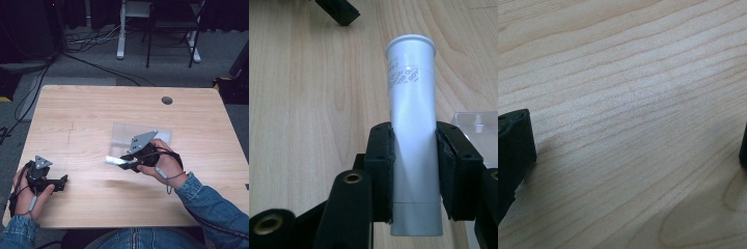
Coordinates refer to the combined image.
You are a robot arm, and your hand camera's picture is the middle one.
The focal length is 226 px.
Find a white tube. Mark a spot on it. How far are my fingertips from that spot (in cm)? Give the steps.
Where the fingertips would meet: at (411, 137), depth: about 11.2 cm
White tube: at (412, 119), depth: about 8.9 cm
Ahead = object depth - fingertip depth = 8.9 - 11.2 = -2.3 cm
Right of the fingertips: about -0.2 cm
Down from the fingertips: about -0.8 cm
Total distance = sqrt(ahead^2 + right^2 + down^2) = sqrt((-2.3)^2 + (-0.2)^2 + (-0.8)^2) = 2.4 cm
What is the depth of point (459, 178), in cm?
7.1
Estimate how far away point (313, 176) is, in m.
0.168
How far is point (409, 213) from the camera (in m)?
0.080
